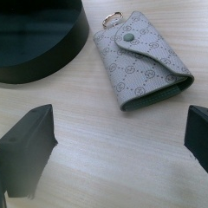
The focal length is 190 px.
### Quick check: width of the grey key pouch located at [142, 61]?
0.060 metres.

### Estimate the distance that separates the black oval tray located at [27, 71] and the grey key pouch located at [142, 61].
0.124 metres.

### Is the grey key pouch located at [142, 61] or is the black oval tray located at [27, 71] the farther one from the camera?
The black oval tray.

